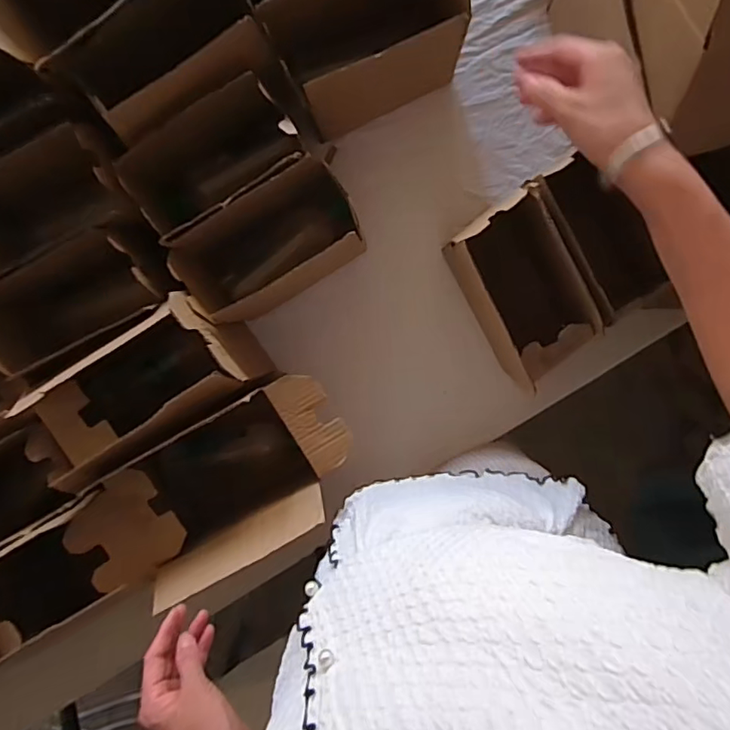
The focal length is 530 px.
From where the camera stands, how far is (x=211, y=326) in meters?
0.61

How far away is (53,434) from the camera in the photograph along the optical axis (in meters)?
0.65

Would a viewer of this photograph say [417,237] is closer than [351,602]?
No

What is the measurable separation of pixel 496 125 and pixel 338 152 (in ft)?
0.73

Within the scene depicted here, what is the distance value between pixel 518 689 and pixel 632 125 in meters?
0.37

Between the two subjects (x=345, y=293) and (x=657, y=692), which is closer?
(x=657, y=692)

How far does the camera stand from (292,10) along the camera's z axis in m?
0.60

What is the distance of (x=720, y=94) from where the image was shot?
49.3cm

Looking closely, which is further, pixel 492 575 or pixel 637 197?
pixel 637 197

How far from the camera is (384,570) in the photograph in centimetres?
35.3

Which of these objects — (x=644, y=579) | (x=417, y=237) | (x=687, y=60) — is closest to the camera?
(x=644, y=579)

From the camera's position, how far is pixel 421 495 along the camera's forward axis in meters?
0.50

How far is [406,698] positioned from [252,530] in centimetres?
40.7

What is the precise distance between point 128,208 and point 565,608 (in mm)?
574

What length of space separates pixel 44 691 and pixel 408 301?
116.9 centimetres

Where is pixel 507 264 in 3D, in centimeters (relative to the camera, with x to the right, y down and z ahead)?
(21.0, -14.7, 77.8)

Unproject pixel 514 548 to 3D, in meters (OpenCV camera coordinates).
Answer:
(0.084, 0.102, 0.296)

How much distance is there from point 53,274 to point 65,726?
3.894 ft

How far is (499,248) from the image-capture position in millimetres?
769

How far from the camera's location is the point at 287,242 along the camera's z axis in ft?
2.36

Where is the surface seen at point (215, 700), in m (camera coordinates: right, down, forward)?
(-0.136, 0.307, 0.493)

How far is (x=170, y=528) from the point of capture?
63.6cm

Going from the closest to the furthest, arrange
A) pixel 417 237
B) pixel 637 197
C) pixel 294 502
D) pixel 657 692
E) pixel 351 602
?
1. pixel 657 692
2. pixel 351 602
3. pixel 637 197
4. pixel 294 502
5. pixel 417 237
